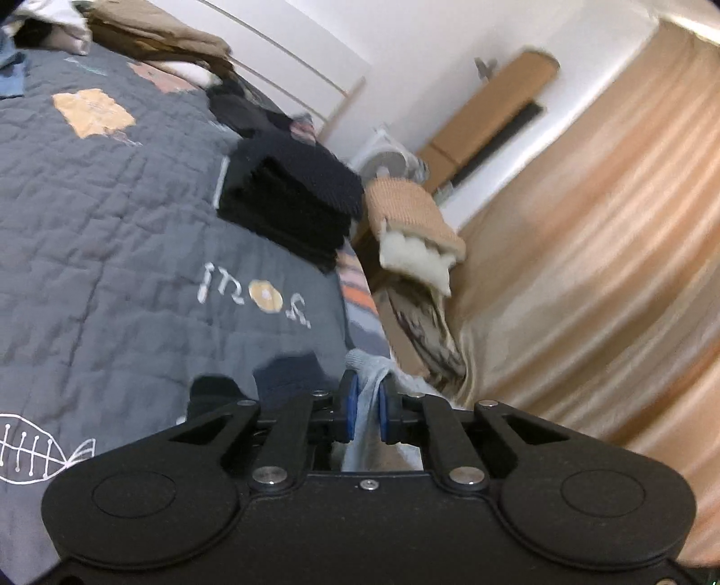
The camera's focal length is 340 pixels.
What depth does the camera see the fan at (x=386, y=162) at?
Around 144.7 cm.
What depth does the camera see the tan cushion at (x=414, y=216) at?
Around 126.5 cm.
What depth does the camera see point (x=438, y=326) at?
Around 128.1 cm.
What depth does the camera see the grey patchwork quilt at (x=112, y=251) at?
Around 28.9 cm.
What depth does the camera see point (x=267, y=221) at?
Around 54.4 cm.
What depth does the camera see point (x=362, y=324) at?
Around 58.6 cm.
